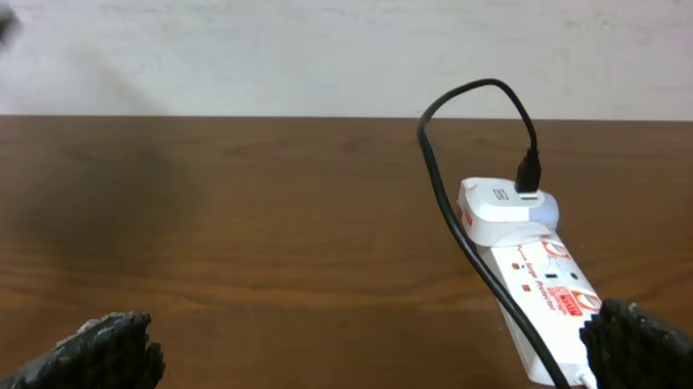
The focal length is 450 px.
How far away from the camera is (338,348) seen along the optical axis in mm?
291

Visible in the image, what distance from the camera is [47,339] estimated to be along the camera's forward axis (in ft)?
0.973

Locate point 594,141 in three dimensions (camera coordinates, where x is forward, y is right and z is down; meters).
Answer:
(0.536, 0.305, -0.065)

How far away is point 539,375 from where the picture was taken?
0.881 ft

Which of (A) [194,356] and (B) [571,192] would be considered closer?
(A) [194,356]

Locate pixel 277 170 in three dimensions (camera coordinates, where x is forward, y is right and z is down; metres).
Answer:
(0.483, -0.073, -0.026)

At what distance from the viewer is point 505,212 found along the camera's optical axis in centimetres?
33.2

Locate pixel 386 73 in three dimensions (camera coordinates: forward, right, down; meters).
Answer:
(0.567, 0.052, -0.156)

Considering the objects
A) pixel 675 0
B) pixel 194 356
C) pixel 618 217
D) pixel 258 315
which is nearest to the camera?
pixel 194 356

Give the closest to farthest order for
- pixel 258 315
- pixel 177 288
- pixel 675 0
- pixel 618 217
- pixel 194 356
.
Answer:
pixel 194 356 → pixel 258 315 → pixel 177 288 → pixel 618 217 → pixel 675 0

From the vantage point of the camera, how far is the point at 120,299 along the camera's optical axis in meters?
0.327

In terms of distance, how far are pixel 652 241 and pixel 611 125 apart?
0.260 m

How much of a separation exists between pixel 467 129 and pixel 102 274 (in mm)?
439

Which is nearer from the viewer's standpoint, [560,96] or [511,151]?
[511,151]

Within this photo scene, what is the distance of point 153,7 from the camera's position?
0.529m

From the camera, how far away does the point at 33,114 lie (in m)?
0.604

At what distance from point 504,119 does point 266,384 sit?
47.6 centimetres

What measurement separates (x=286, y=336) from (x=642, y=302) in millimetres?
257

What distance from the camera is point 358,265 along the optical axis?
35.8 cm

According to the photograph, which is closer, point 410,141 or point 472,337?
point 472,337

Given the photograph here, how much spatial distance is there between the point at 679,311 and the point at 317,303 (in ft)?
0.845

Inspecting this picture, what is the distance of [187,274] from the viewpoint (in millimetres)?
348

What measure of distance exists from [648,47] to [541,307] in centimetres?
43.9
